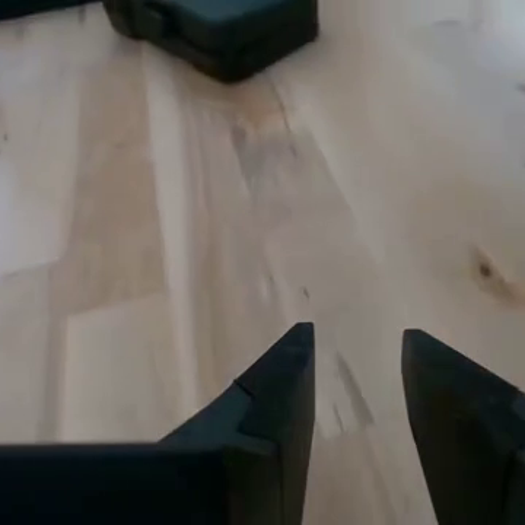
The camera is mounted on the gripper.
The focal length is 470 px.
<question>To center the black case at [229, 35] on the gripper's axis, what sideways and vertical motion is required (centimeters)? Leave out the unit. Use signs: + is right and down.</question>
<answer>[-6.4, -8.5]</answer>
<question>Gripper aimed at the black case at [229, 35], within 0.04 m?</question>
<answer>No</answer>
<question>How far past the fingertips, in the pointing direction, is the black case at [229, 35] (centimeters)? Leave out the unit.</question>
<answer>21.7</answer>
